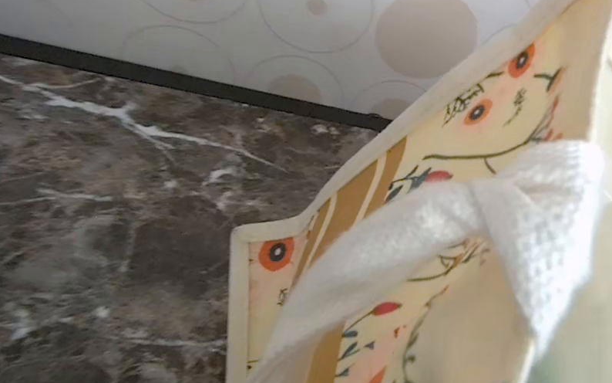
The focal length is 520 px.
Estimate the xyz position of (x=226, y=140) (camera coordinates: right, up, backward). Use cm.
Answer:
(-6.5, 4.6, -51.4)

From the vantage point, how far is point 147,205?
46.8 cm

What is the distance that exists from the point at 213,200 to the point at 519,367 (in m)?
0.422

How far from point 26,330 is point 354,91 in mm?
331

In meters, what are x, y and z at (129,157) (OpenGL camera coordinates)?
(-0.135, 0.029, -0.488)

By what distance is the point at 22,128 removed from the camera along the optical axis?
0.486 metres

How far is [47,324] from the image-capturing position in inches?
16.23

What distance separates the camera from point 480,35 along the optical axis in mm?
498

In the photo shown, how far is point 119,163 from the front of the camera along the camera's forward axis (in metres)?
0.483

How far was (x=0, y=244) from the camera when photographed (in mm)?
437

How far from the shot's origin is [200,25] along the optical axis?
1.717 ft

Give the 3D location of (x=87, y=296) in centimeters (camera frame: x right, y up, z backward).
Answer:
(-14.0, -6.5, -42.5)

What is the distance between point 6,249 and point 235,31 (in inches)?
9.41

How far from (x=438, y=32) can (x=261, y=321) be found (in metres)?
0.299

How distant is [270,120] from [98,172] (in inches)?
5.75

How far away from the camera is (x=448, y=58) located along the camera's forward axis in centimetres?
52.6

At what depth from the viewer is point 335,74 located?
554 millimetres
